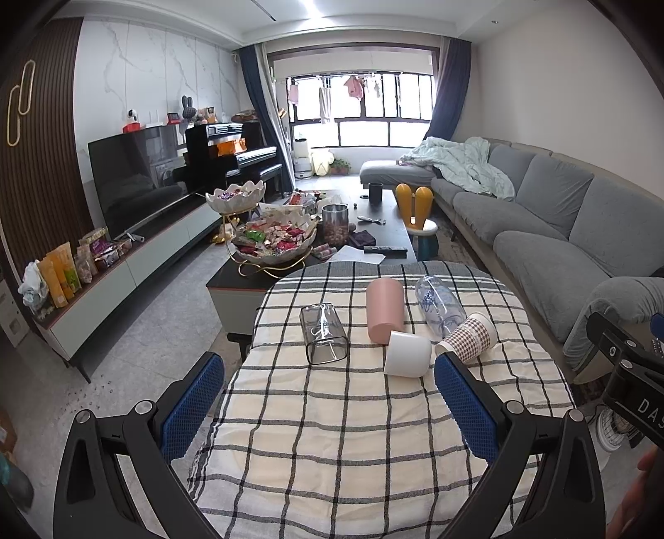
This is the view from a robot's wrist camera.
I want the depth gap: how far behind the white cup at (407, 355) is the dark coffee table at (389, 236)?
686 mm
I want the depth gap: how far behind the checked tablecloth at (332, 435) is the checked paper cup at (468, 337)?
54 mm
I want the depth gap: how far behind the pink cup at (384, 308) is the TV cabinet at (124, 265)?
721 mm
I want the depth gap: how far behind the surface at (189, 359) is the surface at (384, 167)?
1434 mm
